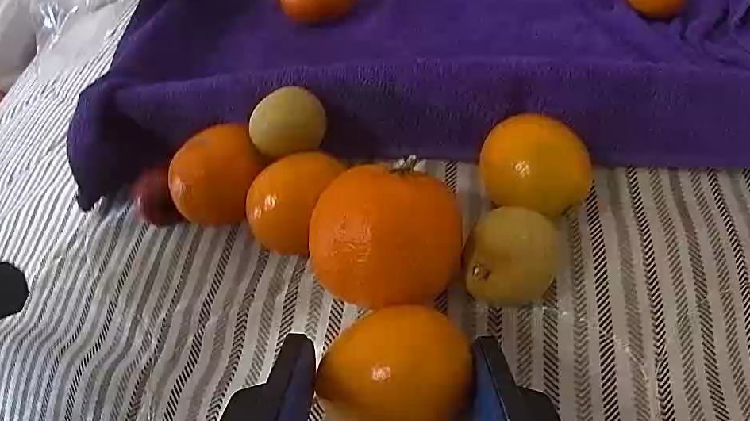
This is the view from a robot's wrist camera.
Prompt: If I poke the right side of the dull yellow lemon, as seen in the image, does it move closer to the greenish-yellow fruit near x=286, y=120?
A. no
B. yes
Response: B. yes

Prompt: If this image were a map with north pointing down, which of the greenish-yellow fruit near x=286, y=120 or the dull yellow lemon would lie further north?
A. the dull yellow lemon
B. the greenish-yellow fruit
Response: A. the dull yellow lemon

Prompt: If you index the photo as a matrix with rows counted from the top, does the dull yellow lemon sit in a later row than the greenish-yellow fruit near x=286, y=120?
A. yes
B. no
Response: A. yes

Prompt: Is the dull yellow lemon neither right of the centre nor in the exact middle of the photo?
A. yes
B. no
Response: B. no

